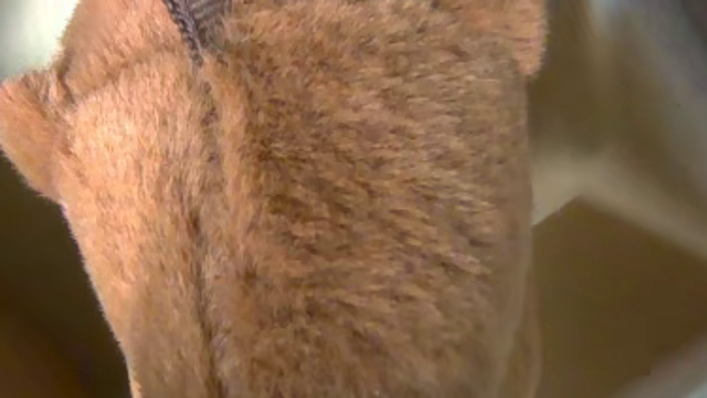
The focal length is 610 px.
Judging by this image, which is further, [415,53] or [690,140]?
[690,140]

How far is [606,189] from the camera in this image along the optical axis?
0.217m

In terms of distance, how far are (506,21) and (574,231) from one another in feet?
0.510

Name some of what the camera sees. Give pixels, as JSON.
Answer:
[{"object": "plush toy", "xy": [300, 202]}]

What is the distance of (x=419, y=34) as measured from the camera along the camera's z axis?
0.247 ft

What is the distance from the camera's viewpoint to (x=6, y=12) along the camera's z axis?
0.585 ft

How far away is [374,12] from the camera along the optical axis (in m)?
0.076

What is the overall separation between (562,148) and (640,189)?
0.033 metres

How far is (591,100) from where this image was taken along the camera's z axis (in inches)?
8.22

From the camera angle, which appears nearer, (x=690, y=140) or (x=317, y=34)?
(x=317, y=34)

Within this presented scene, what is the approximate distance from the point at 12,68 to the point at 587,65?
184mm

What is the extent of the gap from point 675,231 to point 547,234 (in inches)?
1.84

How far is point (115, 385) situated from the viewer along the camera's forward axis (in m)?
0.210

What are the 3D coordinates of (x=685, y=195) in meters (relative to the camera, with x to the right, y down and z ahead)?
(0.115, -0.001, 0.220)

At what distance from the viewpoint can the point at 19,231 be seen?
0.638 feet

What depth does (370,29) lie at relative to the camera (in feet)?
0.247

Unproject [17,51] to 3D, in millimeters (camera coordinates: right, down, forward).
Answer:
(-104, -46, 182)
